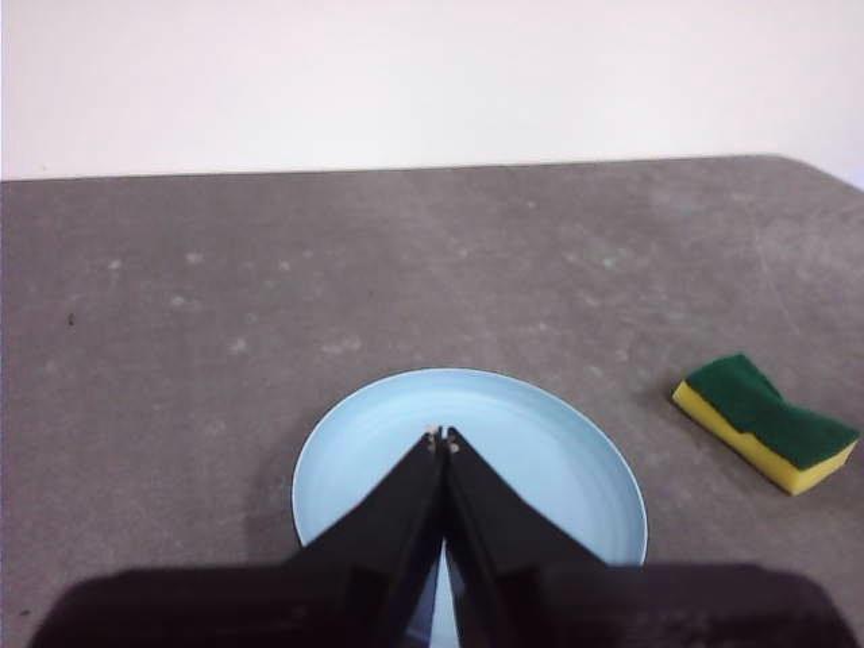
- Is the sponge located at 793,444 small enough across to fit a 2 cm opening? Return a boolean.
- false
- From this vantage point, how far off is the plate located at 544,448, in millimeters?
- around 410 mm
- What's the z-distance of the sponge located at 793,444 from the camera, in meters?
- around 0.41 m
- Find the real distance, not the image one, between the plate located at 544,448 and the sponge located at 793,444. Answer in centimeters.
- around 16 cm
